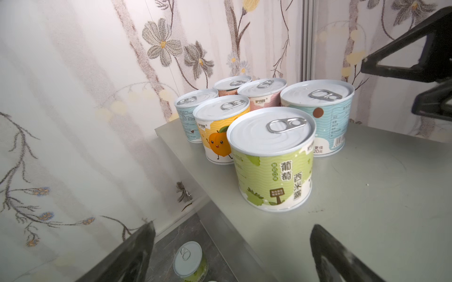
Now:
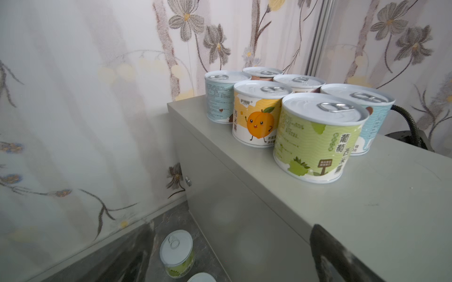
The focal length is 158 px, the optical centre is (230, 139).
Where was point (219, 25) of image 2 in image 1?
[196, 42]
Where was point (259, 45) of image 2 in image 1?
[242, 49]
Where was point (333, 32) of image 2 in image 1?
[321, 13]
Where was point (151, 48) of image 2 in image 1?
[136, 81]
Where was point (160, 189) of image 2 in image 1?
[173, 203]
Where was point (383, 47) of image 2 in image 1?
[378, 14]
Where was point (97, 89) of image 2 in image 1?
[97, 128]
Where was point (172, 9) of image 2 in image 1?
[148, 42]
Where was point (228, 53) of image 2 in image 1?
[211, 65]
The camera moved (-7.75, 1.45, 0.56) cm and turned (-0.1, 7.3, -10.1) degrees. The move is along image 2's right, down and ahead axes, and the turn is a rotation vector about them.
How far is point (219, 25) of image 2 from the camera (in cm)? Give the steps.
Same point in image 1: (196, 42)
Lens distortion: small, but non-square pixels can throw off triangulation
Depth ≈ 44.3 cm
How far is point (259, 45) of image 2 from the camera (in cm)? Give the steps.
Same point in image 1: (242, 49)
Lens distortion: small, but non-square pixels can throw off triangulation
Depth ≈ 55.4 cm
